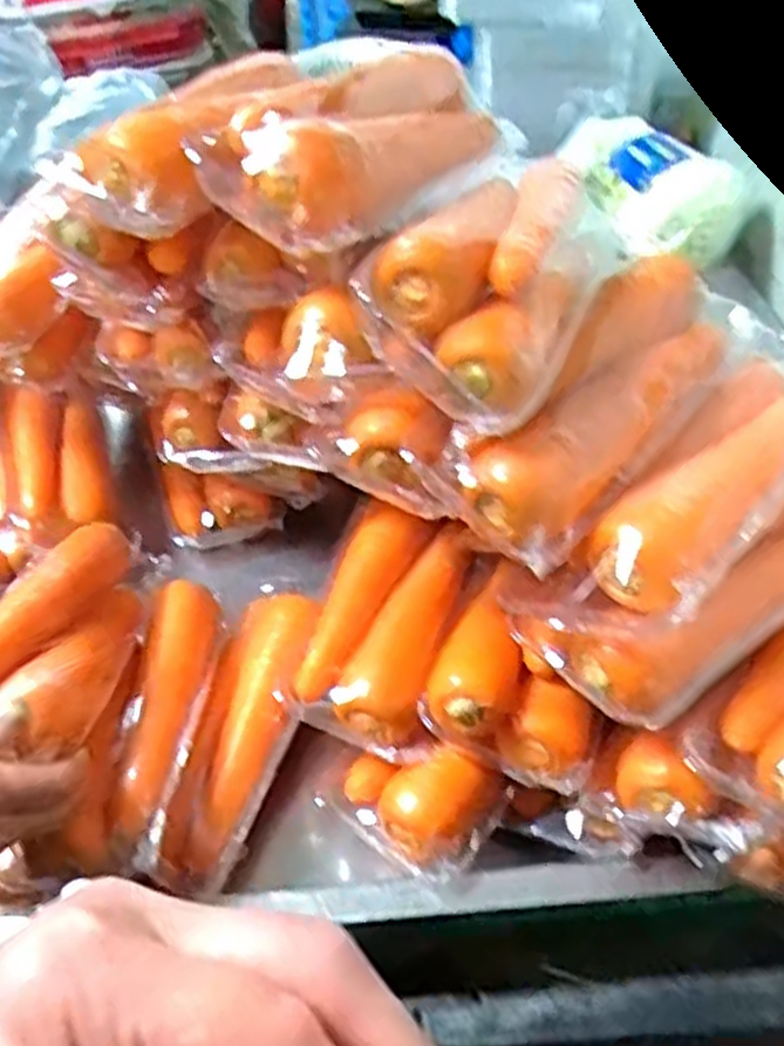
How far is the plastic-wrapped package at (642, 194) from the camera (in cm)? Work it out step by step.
Endpoints: (556, 149), (735, 240)
Real size ~ 19.3 cm
Size in the image = sqrt((735 - 556)**2 + (240 - 149)**2) = 201 px
Focal length ~ 910 px
Depth = focal length * real size / size in the image = 910 * 19.3 / 201 = 87.4 cm
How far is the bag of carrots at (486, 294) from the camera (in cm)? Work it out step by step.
Endpoints: (391, 366), (614, 233)
Real size ~ 12.7 cm
Size in the image = sqrt((614 - 391)**2 + (366 - 233)**2) = 260 px
Depth = focal length * real size / size in the image = 910 * 12.7 / 260 = 44.5 cm
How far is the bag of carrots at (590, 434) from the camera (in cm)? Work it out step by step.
Endpoints: (705, 285), (473, 532)
Real size ~ 17.2 cm
Size in the image = sqrt((705 - 473)**2 + (532 - 285)**2) = 339 px
Depth = focal length * real size / size in the image = 910 * 17.2 / 339 = 46.2 cm
